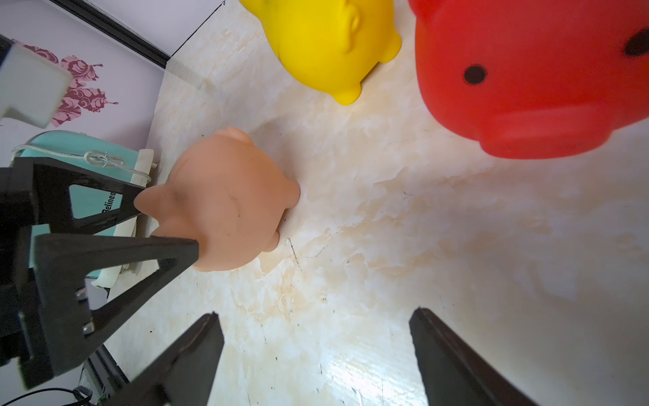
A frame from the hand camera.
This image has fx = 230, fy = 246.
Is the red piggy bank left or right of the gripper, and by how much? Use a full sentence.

The left/right displacement of the red piggy bank relative to the tool tip is 7.4 cm right.

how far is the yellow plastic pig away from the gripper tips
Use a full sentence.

The yellow plastic pig is located 16.4 cm from the end effector's fingertips.

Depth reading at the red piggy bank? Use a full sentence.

The red piggy bank has a depth from the camera of 7.8 cm.

